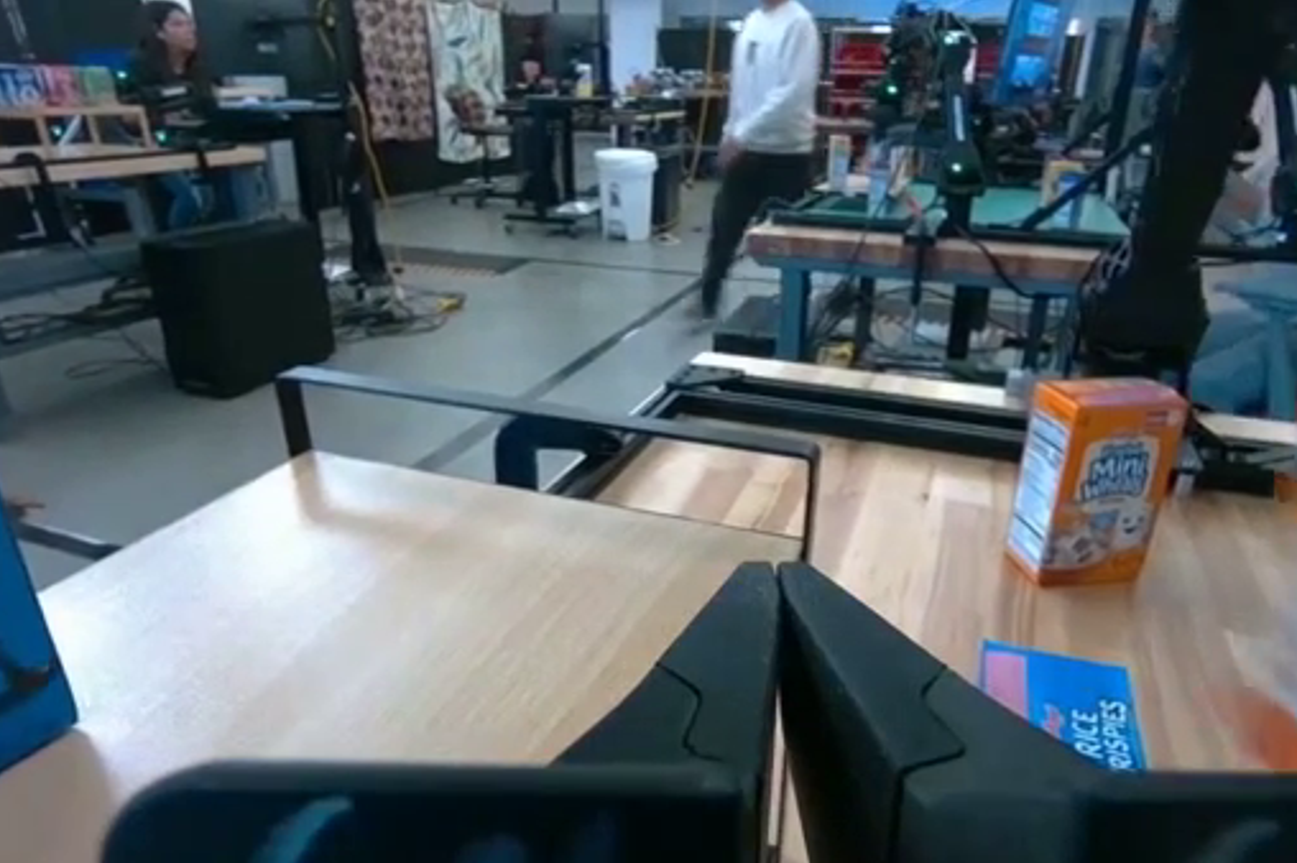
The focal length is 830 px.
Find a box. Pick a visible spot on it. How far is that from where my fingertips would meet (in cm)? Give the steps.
Where the fingertips would meet: at (784, 604), depth: about 11.0 cm
Box: at (1106, 422), depth: about 47.3 cm
Ahead = object depth - fingertip depth = 47.3 - 11.0 = 36.3 cm
Right of the fingertips: about 21.9 cm
Down from the fingertips: about -4.0 cm
Distance = sqrt(ahead^2 + right^2 + down^2) = sqrt(36.3^2 + 21.9^2 + (-4.0)^2) = 42.6 cm
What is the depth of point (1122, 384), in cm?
49.1
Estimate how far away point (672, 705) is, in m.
0.067
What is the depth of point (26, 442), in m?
2.788
